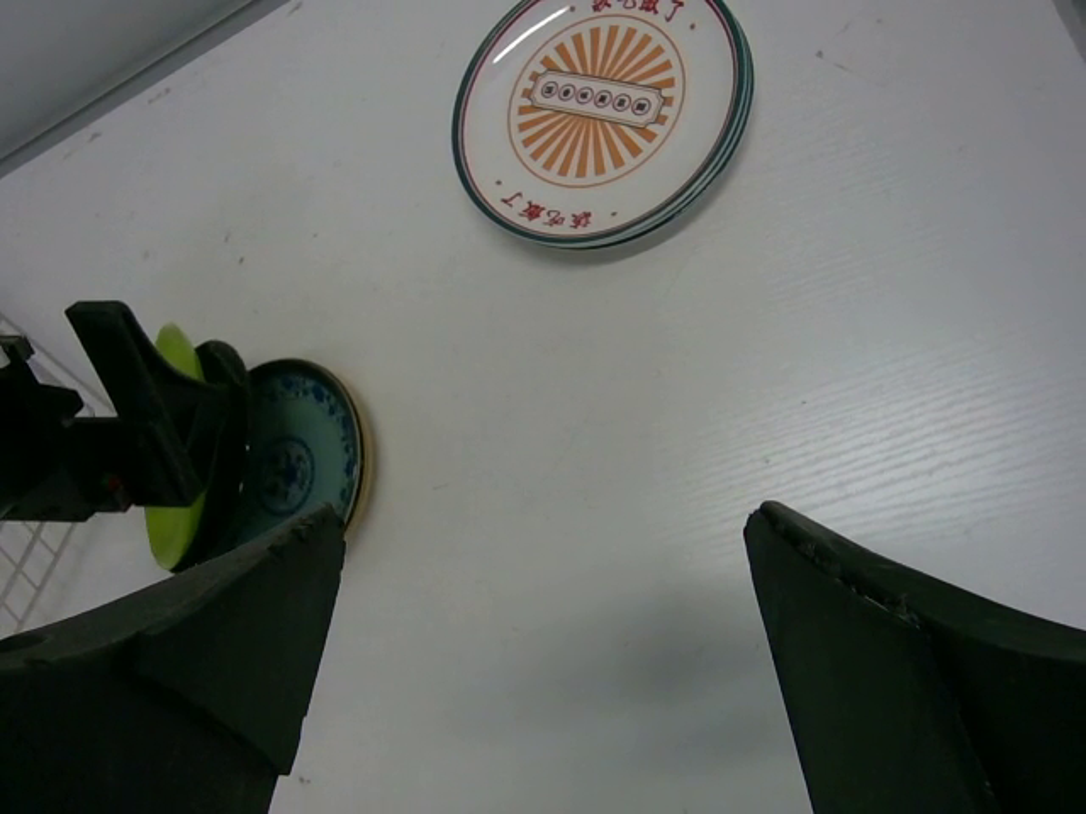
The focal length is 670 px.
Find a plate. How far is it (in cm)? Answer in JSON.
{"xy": [601, 111], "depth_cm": 39.6}
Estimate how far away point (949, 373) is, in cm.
32.4
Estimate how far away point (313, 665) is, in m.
0.13
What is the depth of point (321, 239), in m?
0.48
